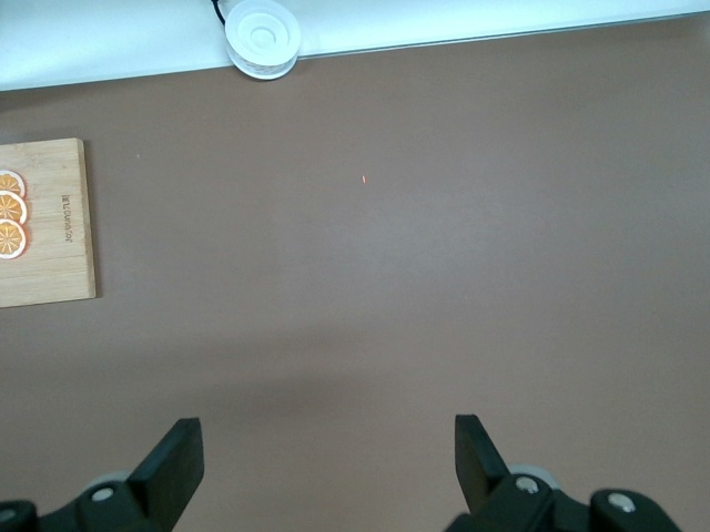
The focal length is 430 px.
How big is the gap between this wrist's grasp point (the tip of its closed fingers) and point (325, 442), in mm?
505

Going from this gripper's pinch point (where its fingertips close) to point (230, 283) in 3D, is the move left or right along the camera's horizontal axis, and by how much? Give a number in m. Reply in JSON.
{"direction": "left", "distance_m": 0.179}

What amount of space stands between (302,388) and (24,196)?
497 mm

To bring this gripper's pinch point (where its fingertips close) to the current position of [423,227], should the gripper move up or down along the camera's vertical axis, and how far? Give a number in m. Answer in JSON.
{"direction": "up", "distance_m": 0.119}

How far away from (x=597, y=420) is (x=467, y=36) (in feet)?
1.995

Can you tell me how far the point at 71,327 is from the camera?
2.090 feet

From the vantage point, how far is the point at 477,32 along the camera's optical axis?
64.8 cm

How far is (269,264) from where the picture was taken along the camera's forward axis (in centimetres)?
64.0

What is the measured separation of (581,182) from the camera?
0.640 metres

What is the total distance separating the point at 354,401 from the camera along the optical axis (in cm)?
63.0

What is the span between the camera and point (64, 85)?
65.2cm

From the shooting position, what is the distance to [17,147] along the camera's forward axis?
24.82 inches

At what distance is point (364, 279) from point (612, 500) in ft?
1.787

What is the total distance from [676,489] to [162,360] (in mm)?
777

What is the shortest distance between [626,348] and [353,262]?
42.4 cm

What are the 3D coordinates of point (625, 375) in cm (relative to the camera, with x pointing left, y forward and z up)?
(-39.5, 62.9, -15.9)

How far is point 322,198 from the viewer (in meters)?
0.643

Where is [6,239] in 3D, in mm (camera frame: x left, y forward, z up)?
(514, 621, 41)

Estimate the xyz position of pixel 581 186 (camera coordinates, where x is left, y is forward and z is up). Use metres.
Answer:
(-0.336, 0.640, 0.122)

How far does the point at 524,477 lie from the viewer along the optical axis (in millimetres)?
109

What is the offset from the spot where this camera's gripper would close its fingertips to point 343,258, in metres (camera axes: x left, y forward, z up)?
(0.011, 0.475, 0.073)

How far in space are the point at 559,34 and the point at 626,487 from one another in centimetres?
68.3
